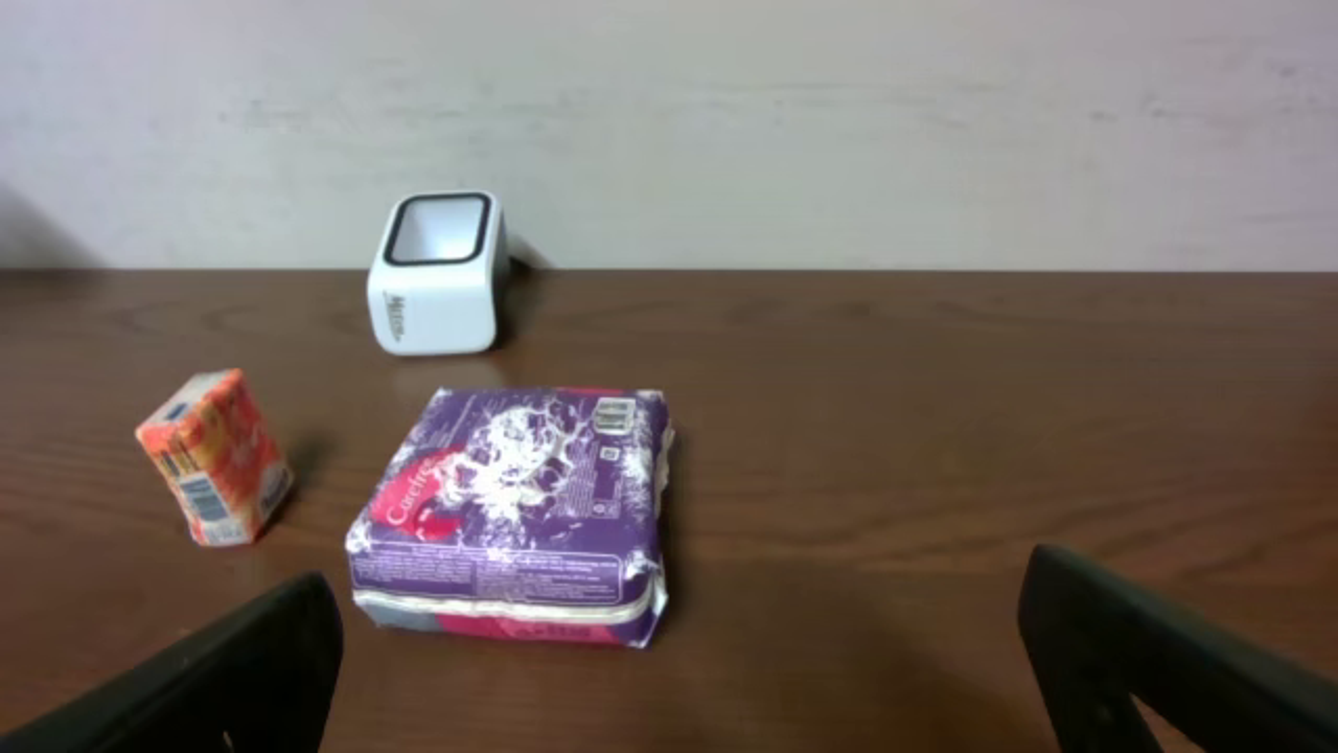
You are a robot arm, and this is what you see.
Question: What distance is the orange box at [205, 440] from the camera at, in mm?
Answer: Its depth is about 306 mm.

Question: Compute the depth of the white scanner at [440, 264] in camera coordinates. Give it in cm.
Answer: Close to 46.5 cm.

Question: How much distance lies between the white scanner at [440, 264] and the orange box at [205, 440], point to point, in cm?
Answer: Roughly 19.8 cm in a straight line.

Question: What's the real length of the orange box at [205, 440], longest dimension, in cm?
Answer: Maybe 8.0 cm.

